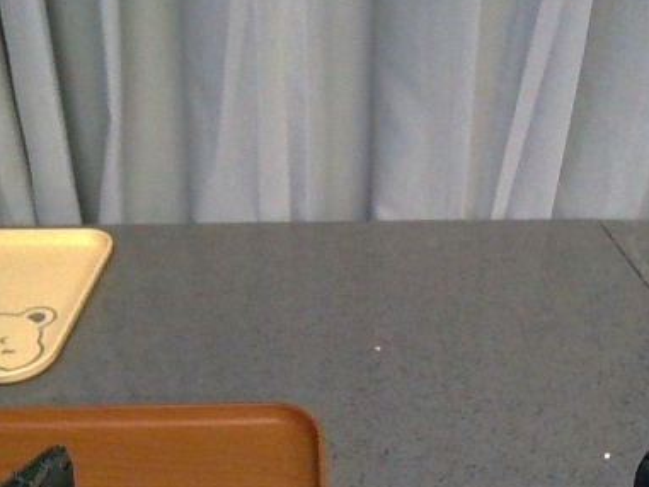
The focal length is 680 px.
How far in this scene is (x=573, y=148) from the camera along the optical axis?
2.177 feet

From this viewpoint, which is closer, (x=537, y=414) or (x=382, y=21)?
(x=537, y=414)

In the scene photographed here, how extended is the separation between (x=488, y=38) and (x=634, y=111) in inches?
6.12

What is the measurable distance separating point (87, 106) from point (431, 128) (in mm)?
323

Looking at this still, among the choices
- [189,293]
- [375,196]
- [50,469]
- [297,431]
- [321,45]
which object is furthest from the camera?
[375,196]

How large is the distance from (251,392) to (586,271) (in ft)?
1.095

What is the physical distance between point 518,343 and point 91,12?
1.497 ft

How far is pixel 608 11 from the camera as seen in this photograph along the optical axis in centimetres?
60.0

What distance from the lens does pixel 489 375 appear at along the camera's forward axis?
0.484 metres

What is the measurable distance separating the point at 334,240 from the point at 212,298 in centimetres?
15.3

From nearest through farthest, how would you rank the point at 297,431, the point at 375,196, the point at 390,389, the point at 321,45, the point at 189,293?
the point at 297,431 < the point at 390,389 < the point at 189,293 < the point at 321,45 < the point at 375,196

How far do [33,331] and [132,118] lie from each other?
0.231 metres

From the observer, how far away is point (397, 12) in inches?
23.47

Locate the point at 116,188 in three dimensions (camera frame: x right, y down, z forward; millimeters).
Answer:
(-209, -55, 682)

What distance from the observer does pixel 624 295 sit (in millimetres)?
583

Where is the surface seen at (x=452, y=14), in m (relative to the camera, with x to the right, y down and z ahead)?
(0.104, -0.186, 0.581)

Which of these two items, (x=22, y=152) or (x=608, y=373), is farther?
(x=22, y=152)

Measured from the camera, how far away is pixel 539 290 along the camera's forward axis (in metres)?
0.590

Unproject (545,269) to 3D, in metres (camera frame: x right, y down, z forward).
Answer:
(0.199, 0.025, 0.620)

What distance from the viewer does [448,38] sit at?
59.1 cm

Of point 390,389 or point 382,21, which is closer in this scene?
point 390,389

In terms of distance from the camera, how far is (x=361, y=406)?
45.3cm

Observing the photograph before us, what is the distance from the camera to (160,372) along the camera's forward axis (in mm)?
484
